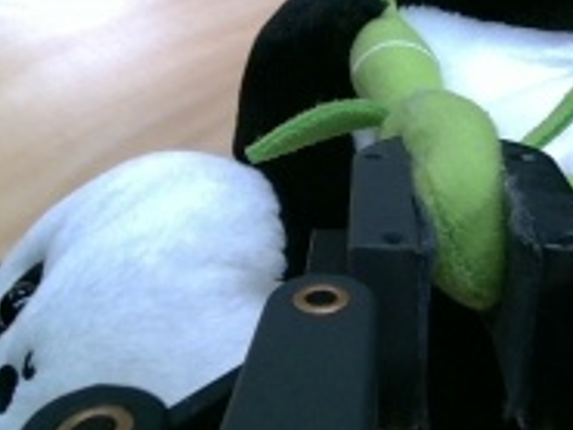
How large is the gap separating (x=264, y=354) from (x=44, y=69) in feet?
0.979

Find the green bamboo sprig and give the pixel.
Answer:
[453, 165]

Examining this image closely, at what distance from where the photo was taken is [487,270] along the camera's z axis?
8.8cm

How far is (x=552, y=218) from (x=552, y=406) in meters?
0.023

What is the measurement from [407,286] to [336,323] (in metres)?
0.012

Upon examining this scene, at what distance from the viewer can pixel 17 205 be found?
29.3 cm

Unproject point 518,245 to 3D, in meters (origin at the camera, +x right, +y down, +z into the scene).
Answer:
(0.029, 0.004, 0.081)

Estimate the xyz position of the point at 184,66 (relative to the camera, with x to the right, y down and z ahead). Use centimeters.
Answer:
(-4.9, -7.3, 33.6)

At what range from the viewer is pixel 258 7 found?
1.178 feet

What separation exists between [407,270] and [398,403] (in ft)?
0.057

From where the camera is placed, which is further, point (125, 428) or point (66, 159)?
point (66, 159)

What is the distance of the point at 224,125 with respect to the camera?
1.045 ft

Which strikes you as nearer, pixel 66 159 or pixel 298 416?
pixel 298 416

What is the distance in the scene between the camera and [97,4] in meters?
0.354

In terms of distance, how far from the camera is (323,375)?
0.204ft

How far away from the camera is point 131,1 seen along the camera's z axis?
1.169ft

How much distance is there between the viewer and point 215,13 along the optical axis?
35.6cm
